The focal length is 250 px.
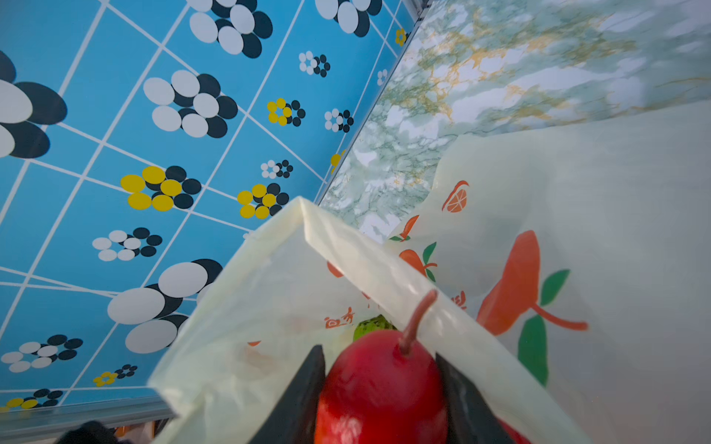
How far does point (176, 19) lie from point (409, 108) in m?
0.366

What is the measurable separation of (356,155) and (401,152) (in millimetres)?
112

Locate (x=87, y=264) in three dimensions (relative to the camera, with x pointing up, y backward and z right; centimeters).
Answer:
(-7.4, -40.1, -46.6)

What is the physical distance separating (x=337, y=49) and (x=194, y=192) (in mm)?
376

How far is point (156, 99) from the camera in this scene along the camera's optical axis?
0.374 meters

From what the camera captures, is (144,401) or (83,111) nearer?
(83,111)

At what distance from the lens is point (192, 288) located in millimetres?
510

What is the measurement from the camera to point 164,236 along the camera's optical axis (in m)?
0.448

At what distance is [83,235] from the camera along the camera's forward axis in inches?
15.17

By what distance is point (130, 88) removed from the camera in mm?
354

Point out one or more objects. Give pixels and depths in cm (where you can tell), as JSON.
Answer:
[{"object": "red fruit", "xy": [380, 387], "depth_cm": 7.0}, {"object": "green fruit", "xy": [371, 326]}]

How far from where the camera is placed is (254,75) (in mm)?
436

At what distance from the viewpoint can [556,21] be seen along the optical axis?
31.6cm

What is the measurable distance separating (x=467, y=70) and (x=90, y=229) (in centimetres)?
62.9

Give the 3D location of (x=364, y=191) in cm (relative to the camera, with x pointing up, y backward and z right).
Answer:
(4.1, -44.0, -1.9)

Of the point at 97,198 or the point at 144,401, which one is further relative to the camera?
the point at 144,401

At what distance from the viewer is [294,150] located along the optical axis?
526 mm
